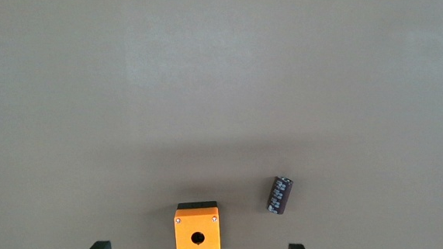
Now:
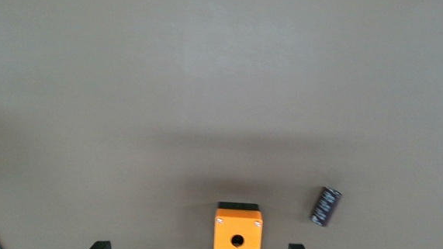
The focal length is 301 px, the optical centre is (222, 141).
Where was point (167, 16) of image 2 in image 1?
[105, 29]
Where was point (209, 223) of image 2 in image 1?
[170, 225]
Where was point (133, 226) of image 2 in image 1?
[96, 238]
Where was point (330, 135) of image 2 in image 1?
[274, 127]
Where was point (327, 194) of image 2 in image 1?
[279, 183]
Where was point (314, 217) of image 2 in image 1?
[270, 206]
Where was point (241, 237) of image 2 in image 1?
[201, 234]
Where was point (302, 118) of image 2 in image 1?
[246, 114]
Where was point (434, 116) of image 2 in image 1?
[365, 100]
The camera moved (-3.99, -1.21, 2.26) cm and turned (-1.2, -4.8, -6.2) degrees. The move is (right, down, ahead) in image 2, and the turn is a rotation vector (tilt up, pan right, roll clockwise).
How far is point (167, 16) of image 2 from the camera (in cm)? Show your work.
Match in image 1: (105, 29)
Lens distortion: small
Corrected for the turn = (105, 29) rotated by (1.2, 4.8, 6.2) degrees = (145, 14)
Parallax in x = 145 - 167 = -22 px
Pixels from centre = 145 - 222 = -77 px
Depth = (focal length × move right - pixels from centre × move ahead) / parallax = (301 × (-3.99) - (-77) × 2.26) / (-22) = (-1200.99 - (-174.02)) / (-22) = -1026.97 / (-22) = 46.7 cm
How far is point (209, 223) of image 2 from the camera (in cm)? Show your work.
Match in image 1: (170, 225)
Lens distortion: small
Corrected for the turn = (170, 225) rotated by (1.2, 4.8, 6.2) degrees = (188, 213)
Parallax in x = 188 - 209 = -21 px
Pixels from centre = 188 - 222 = -34 px
Depth = (focal length × move right - pixels from centre × move ahead) / parallax = (301 × (-3.99) - (-34) × 2.26) / (-21) = (-1200.99 - (-76.84)) / (-21) = -1124.15 / (-21) = 53.5 cm
